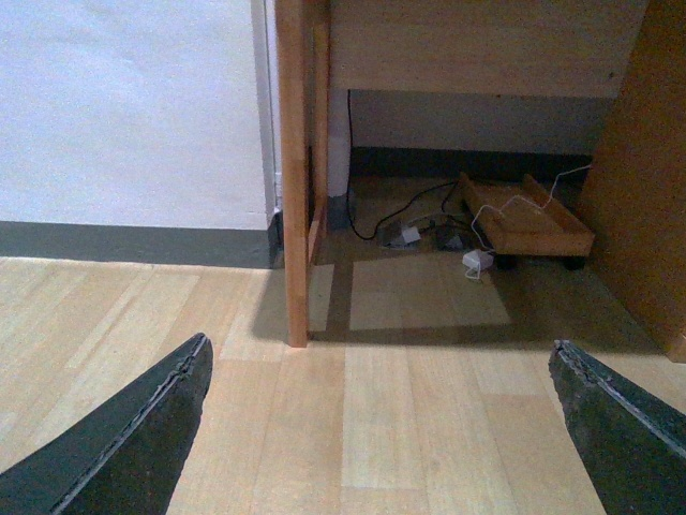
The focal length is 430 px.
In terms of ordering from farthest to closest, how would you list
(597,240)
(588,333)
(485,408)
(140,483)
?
1. (597,240)
2. (588,333)
3. (485,408)
4. (140,483)

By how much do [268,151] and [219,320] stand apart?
0.441 metres

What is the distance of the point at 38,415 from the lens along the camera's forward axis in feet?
2.230

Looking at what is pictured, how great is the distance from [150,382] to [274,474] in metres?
0.604

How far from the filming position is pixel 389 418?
0.699 meters

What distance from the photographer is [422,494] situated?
587mm

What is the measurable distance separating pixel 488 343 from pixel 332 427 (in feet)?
1.224

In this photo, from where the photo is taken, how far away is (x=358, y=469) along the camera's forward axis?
62.1 cm

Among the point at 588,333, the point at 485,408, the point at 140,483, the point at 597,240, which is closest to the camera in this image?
the point at 140,483

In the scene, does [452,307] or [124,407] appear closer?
[124,407]

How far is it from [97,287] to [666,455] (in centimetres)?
113.4

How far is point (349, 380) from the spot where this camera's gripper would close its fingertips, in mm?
695

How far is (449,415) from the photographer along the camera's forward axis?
70.6cm

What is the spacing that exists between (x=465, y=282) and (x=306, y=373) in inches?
18.80

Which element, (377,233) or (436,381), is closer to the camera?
(436,381)

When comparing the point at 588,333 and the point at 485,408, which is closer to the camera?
the point at 485,408

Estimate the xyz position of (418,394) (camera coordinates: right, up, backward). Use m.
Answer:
(0.133, -0.228, -0.746)

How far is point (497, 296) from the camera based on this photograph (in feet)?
3.281

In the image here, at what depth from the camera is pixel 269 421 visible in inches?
27.22

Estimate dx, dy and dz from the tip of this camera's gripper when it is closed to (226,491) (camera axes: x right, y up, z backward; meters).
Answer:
(-0.169, -0.293, -0.485)

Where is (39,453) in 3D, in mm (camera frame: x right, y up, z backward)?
(-46, -29, -64)

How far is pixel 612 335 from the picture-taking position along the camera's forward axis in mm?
891

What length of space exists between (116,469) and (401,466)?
63.0cm

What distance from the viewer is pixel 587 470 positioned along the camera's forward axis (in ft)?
0.287

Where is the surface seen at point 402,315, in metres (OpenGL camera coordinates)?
(0.130, -0.114, -0.933)

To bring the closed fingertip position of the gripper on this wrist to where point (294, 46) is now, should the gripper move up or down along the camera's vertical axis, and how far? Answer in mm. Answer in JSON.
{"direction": "up", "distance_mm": 314}

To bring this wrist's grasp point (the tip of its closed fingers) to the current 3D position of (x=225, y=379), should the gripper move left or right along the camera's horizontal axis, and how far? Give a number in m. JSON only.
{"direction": "left", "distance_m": 0.219}
